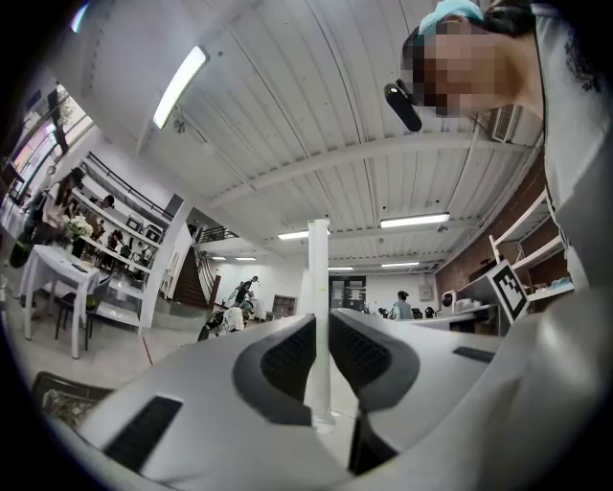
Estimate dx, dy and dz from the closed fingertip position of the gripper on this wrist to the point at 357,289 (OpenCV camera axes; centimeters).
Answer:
(159.8, 176.7, 503.1)

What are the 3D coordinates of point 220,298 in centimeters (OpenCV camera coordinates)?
(-313.7, 194.1, 413.1)

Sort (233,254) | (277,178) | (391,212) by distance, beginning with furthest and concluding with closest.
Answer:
(233,254)
(391,212)
(277,178)

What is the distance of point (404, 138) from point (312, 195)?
1505 mm

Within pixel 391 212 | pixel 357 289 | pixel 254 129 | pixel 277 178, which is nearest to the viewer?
pixel 254 129

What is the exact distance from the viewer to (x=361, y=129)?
4.128ft

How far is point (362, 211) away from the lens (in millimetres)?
2489

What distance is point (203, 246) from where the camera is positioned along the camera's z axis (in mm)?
4472

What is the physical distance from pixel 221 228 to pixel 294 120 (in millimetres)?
4673

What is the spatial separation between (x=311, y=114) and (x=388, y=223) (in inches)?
71.19

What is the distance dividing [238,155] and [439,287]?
253.23 inches

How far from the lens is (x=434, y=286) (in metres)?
4.19

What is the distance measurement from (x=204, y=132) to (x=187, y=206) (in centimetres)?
145.2

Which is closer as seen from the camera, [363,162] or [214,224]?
[363,162]

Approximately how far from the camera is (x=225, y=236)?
444.6cm

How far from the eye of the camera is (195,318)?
2095 millimetres

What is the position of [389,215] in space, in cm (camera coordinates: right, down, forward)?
(136.6, -46.5, 246.3)

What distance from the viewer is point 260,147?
1553 mm

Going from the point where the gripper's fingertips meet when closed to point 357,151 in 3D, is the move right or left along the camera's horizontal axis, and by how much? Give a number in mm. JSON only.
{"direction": "right", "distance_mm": 456}

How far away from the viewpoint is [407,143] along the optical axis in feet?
3.86

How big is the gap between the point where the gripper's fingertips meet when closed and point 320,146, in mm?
1810

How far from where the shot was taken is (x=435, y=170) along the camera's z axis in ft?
4.75

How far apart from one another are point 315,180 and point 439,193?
1.92 meters

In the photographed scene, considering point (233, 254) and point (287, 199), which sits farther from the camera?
point (233, 254)

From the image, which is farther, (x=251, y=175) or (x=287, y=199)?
(x=287, y=199)

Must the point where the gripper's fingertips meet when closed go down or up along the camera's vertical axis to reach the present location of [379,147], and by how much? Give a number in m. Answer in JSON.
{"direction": "up", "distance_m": 1.039}

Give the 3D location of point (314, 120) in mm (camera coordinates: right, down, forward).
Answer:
(-3, -1237, 1232)
